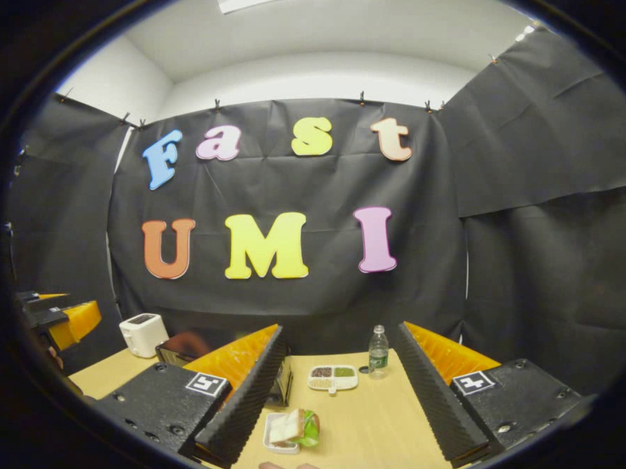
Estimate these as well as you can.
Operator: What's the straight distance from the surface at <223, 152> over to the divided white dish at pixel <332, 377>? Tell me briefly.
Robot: About 46 in, straight-line.
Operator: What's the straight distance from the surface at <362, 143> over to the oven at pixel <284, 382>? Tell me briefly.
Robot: About 44 in, straight-line.
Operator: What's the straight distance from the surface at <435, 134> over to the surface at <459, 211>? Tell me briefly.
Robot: About 20 in, straight-line.
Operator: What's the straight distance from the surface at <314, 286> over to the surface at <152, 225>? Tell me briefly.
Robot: About 33 in, straight-line.
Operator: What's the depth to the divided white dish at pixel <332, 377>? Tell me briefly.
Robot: Roughly 23 in from the viewpoint.
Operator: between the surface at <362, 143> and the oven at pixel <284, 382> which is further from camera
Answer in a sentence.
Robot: The surface at <362, 143> is deeper.
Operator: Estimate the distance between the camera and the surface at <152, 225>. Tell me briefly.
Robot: Close to 35 in.
